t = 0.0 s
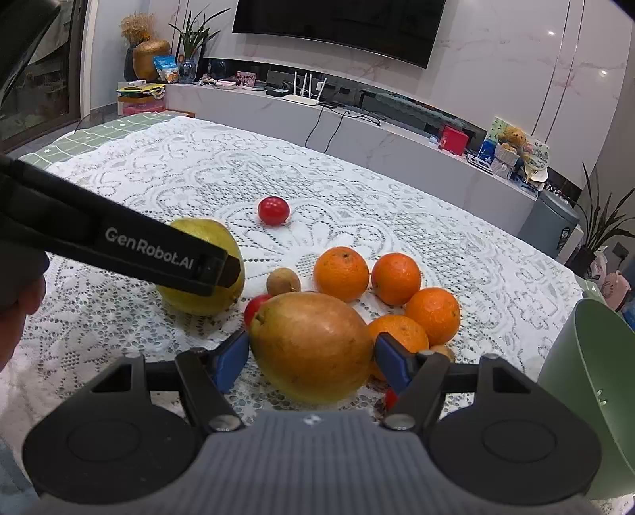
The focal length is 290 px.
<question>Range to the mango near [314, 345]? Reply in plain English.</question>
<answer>5.4 inches, roughly.</answer>
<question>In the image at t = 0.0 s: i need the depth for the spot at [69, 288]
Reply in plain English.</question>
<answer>Around 7.3 inches.</answer>
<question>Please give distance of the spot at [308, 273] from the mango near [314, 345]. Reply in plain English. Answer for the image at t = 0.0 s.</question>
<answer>It's about 5.1 inches.</answer>
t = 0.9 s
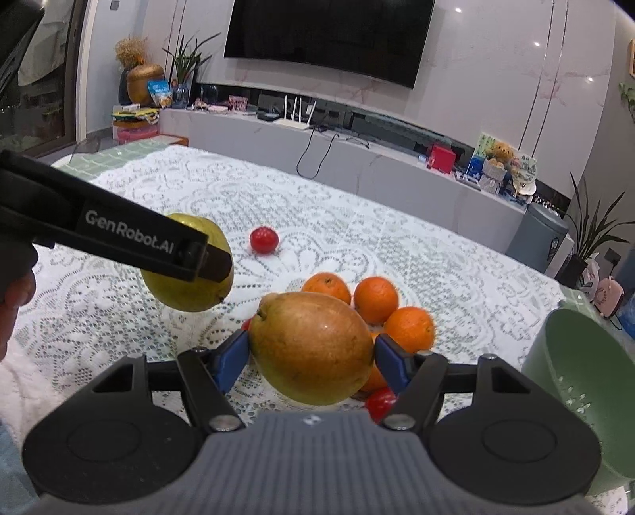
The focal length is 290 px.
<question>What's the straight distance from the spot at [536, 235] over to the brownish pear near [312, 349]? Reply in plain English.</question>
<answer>Close to 57.5 inches.</answer>
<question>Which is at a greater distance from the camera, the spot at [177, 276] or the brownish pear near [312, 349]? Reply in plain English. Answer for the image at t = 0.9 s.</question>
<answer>It's the brownish pear near [312, 349].</answer>
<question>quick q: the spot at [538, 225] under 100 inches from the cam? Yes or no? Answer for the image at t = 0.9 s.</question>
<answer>Yes.</answer>
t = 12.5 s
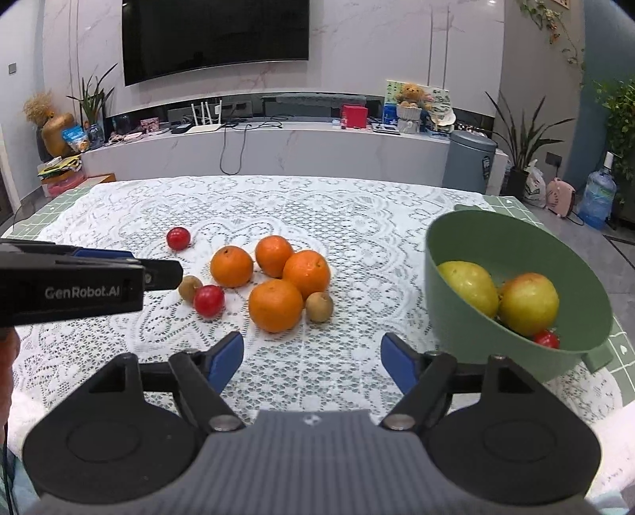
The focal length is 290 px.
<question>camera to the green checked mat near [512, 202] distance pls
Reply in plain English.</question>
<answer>It's roughly 20.6 inches from the lens.</answer>
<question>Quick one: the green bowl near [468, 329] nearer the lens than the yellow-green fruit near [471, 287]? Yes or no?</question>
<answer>Yes.</answer>
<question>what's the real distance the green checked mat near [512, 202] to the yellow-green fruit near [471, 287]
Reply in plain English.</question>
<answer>17.7 inches</answer>
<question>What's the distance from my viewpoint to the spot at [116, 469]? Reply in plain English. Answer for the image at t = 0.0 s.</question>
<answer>Approximately 1.3 inches.</answer>
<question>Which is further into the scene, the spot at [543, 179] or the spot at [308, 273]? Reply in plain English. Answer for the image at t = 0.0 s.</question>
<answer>I'd go with the spot at [543, 179].</answer>
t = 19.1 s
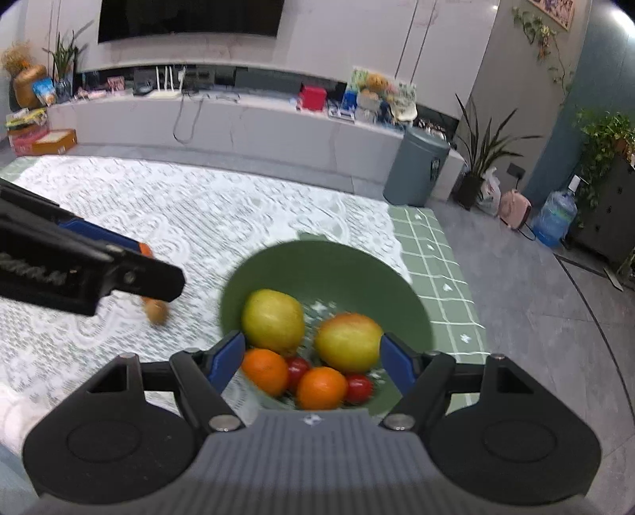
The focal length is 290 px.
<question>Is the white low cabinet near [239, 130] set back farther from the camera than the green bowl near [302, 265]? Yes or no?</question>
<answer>Yes.</answer>
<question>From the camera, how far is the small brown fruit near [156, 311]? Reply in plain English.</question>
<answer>The small brown fruit near [156, 311] sits about 11.1 inches away.</answer>
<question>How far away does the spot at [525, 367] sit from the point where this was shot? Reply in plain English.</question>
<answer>Looks like 34.0 inches.</answer>
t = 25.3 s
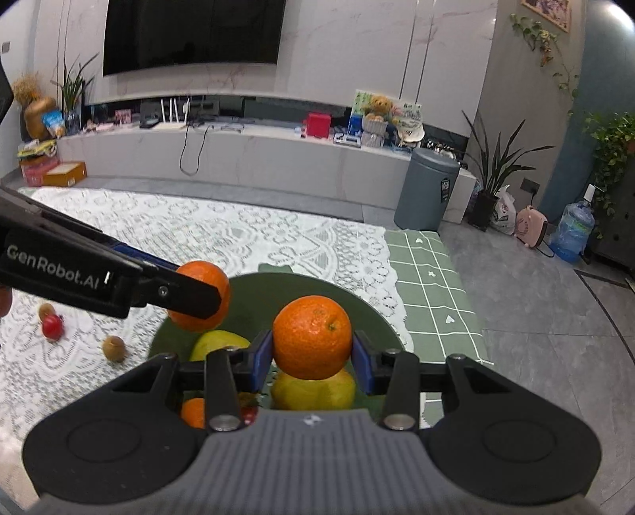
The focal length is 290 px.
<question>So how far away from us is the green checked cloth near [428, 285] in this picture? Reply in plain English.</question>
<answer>Maybe 17.0 inches.</answer>
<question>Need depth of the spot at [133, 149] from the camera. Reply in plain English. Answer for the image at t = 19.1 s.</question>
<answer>Looks like 57.9 inches.</answer>
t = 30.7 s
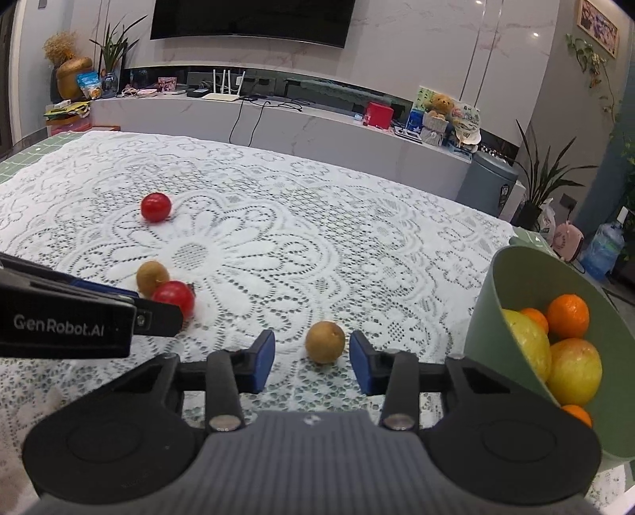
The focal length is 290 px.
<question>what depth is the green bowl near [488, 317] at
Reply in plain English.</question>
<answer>Around 5.7 inches.</answer>
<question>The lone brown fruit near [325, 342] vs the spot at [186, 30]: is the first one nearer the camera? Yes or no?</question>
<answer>Yes.</answer>
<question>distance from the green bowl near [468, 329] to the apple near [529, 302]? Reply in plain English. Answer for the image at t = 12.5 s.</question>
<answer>Roughly 4.0 inches.</answer>
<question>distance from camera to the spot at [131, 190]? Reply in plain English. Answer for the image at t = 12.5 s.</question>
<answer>Roughly 21.7 inches.</answer>
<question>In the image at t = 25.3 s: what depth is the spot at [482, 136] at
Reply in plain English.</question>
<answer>Looks like 59.0 inches.</answer>
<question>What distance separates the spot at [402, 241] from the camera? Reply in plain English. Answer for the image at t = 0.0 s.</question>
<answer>Maybe 13.5 inches.</answer>
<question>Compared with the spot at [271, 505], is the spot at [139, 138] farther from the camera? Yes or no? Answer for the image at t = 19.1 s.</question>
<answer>Yes.</answer>
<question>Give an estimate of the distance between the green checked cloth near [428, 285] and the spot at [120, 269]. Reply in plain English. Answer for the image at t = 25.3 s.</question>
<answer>My estimate is 16.7 inches.</answer>
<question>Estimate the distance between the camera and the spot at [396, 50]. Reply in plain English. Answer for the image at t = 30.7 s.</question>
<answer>It's roughly 50.0 inches from the lens.</answer>
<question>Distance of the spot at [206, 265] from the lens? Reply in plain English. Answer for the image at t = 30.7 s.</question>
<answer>It's about 9.3 inches away.</answer>
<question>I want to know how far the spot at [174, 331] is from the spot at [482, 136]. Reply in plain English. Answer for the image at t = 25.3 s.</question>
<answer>roughly 76.2 inches</answer>
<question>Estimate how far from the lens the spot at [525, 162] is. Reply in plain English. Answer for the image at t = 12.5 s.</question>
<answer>Around 57.0 inches.</answer>
